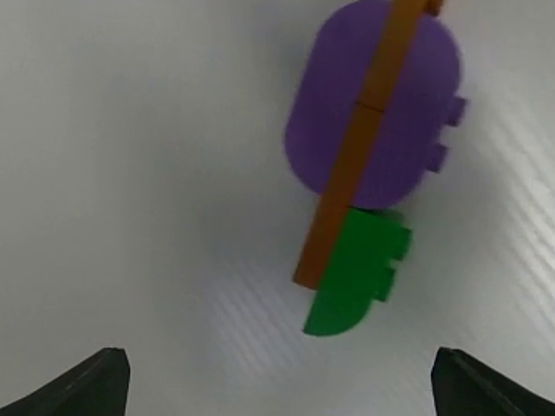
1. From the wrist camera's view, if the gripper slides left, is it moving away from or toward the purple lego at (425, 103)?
Away from
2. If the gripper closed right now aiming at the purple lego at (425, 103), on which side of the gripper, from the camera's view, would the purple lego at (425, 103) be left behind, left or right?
Right
